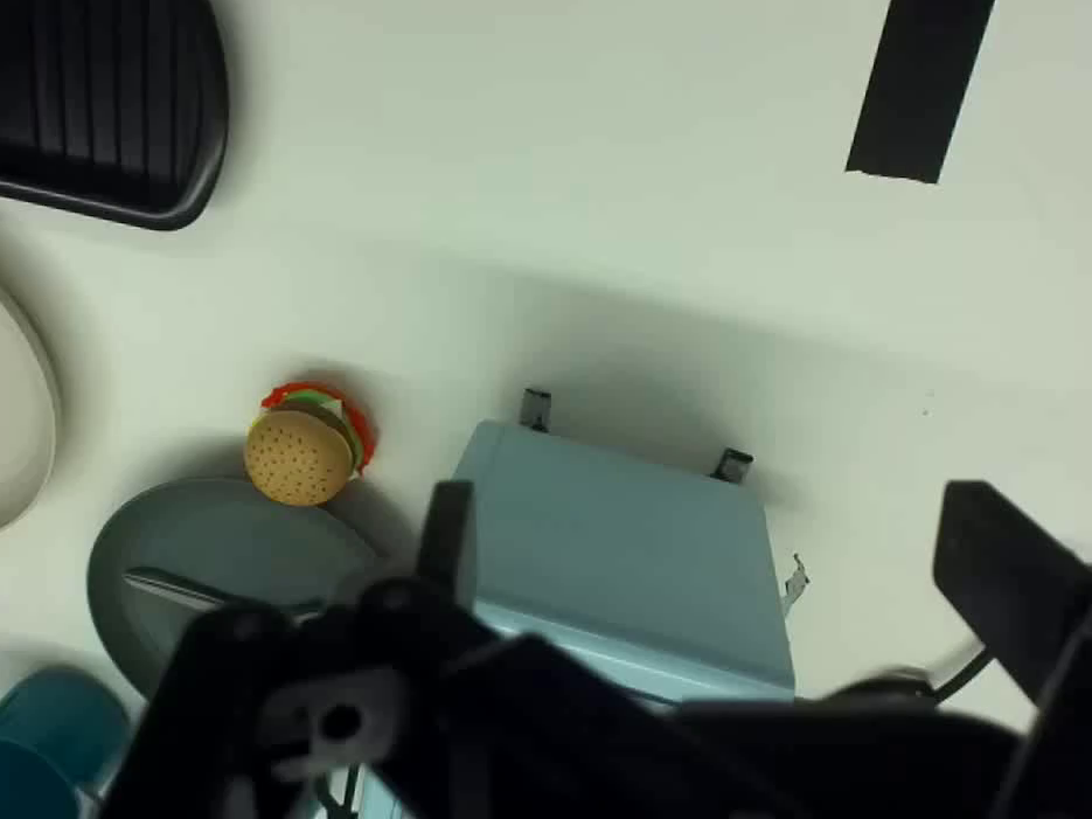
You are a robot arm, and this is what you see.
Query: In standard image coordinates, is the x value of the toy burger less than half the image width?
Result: yes
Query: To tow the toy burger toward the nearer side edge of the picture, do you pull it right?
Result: no
